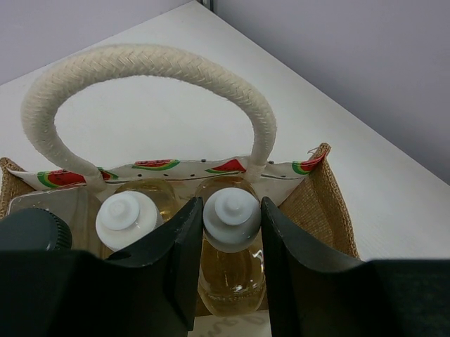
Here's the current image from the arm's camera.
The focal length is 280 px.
Query: In order to align with the handle, should the arm translate left or right?
Result: left
Query: Camera distance of the handle? Answer in cm.
Result: 7.5
Query: Would you say the bag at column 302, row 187 is less than 5.2 cm from the gripper's fingertips? (yes/no)
Result: No.
Query: what sideways move puts the gripper in line with the dark cap at column 30, row 228? Answer in cm.
Result: 9.7 left
Query: how far sideways is the white cap at column 232, row 212 from the tool tip
Answer in cm.
Result: 0.1 right
Query: From the camera, how far is the dark cap at column 30, row 228? Answer in cm.
Result: 13.2
